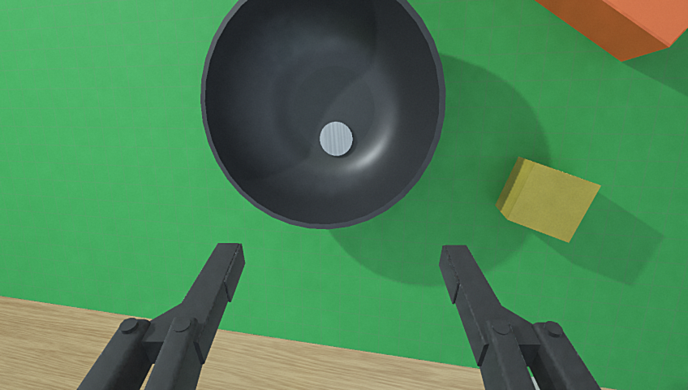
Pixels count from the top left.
Question: Let me know the depth of the coin seen at (336,138). Use inches. Write numbers in words.
Answer: Nine inches.

Question: Could you estimate how far the bowl seen at (312,86) is from the camera (inches)? Write numbers in words.
Answer: Nine inches.

Question: From the camera, how far is the point at (77,158) (inches)? Write numbers in words.
Answer: Eleven inches.

